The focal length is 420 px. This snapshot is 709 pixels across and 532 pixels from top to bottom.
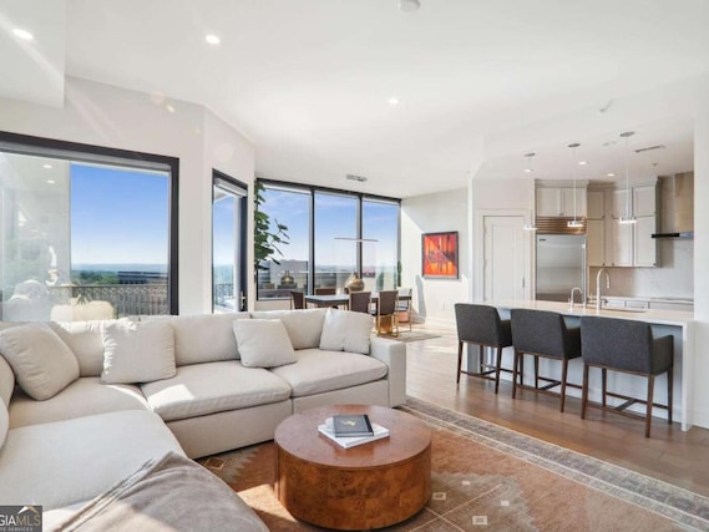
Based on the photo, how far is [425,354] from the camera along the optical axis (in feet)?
20.1

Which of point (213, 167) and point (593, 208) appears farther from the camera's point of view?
point (593, 208)

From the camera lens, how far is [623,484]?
8.06 ft

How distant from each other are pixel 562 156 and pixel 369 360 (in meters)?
3.52

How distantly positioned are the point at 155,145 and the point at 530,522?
440 centimetres

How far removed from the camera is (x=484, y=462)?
107 inches

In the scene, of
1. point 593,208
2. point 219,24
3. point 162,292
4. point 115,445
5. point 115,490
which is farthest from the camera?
point 593,208

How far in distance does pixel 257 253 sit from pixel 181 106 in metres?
2.60

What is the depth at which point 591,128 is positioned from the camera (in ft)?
13.8

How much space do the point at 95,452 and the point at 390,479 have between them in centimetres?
131

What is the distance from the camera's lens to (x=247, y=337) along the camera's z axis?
346 cm

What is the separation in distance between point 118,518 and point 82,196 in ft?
12.4

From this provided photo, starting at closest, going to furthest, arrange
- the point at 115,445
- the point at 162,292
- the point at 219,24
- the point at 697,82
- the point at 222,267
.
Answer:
the point at 115,445 < the point at 219,24 < the point at 697,82 < the point at 162,292 < the point at 222,267

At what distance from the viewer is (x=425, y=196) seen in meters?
9.52

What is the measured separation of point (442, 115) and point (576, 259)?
11.7 feet

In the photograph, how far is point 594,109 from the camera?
4.17 meters

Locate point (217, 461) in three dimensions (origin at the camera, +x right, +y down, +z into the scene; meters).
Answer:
(-0.90, 1.29, 2.78)

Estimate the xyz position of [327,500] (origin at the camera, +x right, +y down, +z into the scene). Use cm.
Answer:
(-13, 111, 200)

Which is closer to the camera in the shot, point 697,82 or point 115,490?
point 115,490

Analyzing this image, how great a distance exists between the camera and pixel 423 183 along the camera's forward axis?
27.4 ft

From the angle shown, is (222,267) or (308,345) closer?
(308,345)

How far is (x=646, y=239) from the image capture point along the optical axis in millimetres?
6395

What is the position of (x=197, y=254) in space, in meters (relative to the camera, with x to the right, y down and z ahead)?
(-1.66, -0.12, 4.50)
